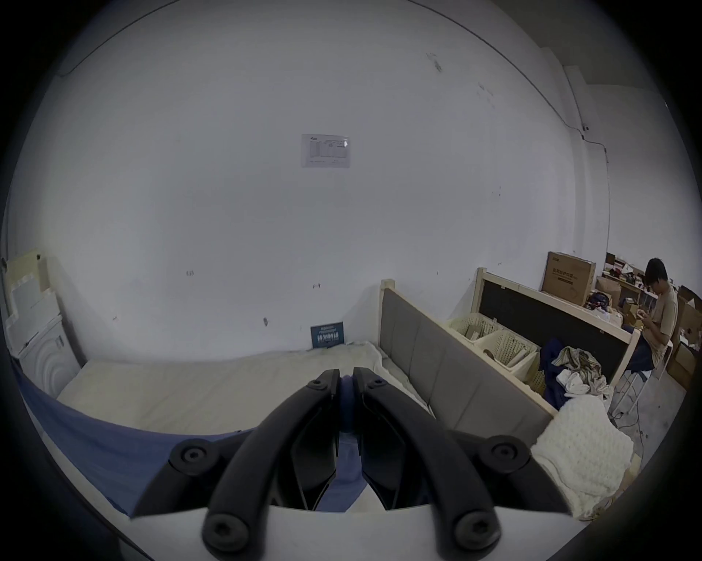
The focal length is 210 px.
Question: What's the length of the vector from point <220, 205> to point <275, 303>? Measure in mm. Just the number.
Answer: 522

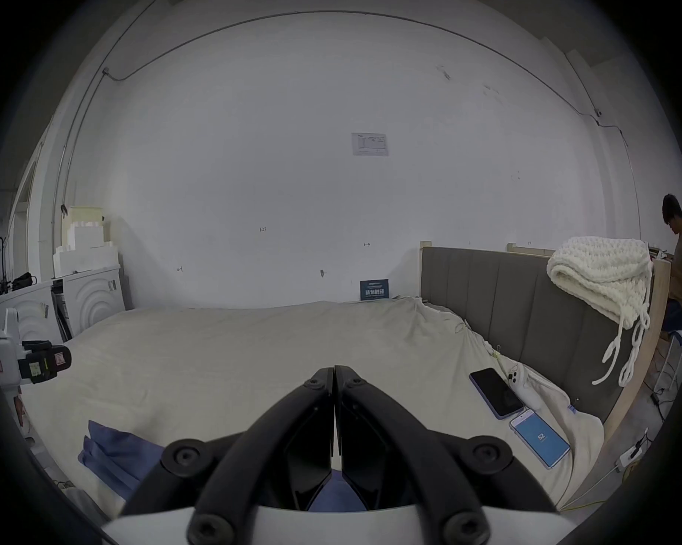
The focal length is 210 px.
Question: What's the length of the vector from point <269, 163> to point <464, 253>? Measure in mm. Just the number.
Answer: 1149

